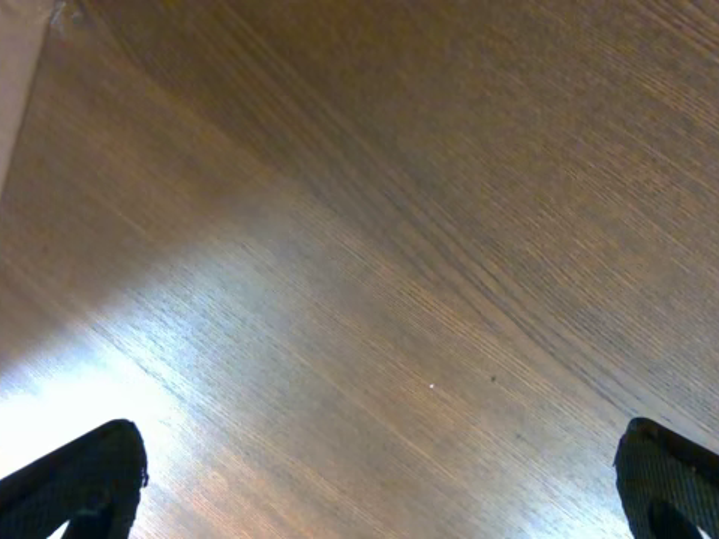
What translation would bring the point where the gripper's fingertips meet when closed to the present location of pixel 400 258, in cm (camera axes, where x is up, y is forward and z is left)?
(4.1, 19.4, -2.0)

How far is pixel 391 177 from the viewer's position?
27.8cm

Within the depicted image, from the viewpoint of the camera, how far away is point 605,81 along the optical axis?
228 mm

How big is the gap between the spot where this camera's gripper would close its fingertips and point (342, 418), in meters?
0.249

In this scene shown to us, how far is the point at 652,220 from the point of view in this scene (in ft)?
0.776

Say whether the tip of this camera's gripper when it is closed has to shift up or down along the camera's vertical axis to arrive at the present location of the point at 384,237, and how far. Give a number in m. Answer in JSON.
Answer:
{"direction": "up", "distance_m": 0.053}

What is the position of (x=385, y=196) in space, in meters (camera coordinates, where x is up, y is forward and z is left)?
(0.042, 0.282, -0.016)

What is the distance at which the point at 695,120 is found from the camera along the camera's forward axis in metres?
0.219

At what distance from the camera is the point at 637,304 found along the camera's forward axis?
24.9 centimetres

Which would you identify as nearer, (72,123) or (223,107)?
(223,107)

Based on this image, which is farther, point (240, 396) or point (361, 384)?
point (240, 396)

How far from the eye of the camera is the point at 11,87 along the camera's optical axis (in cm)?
34.6

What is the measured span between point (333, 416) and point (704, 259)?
24.2cm

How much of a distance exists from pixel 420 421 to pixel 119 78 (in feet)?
0.974

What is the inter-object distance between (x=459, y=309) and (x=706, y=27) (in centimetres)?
18.1

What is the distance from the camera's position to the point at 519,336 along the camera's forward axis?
276 mm

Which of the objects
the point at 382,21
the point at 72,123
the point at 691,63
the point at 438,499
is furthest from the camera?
the point at 72,123

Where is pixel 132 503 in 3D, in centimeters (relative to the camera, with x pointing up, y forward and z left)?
(-4.4, 9.4, 4.3)

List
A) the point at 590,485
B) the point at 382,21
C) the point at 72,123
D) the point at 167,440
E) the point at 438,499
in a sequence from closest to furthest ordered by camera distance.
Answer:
the point at 382,21 → the point at 590,485 → the point at 438,499 → the point at 72,123 → the point at 167,440

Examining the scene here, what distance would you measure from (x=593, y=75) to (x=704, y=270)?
112 mm

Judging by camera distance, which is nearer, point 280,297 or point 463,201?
point 463,201

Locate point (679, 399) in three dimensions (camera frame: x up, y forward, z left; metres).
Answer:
(-0.071, 0.254, -0.175)

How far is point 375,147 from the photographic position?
10.88 inches

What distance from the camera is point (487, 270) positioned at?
272mm

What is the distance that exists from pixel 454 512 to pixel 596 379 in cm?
13.6

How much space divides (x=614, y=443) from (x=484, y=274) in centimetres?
12.6

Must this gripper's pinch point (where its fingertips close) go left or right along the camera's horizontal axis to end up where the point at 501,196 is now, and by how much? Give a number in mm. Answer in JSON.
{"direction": "right", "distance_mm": 72}
